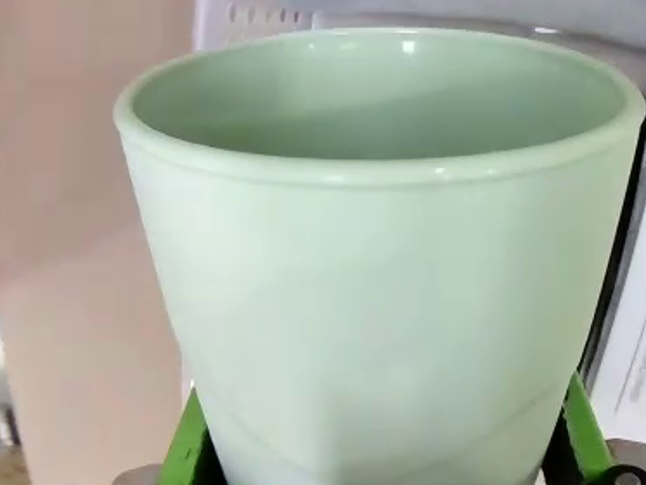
Let me know the depth of pixel <109, 279>. (in centimeters)
35.6
Estimate how far from the lens pixel <66, 298> is. (in centimeters)
37.7
Tell me whether pixel <142, 411> is closer to the camera than pixel <148, 61>. Answer yes or no.
no
I want to know how far pixel <577, 42> is from the camera. (in centimeters)
21.9
Nearer to camera: pixel <14, 278>, or pixel <532, 16>?
pixel <532, 16>
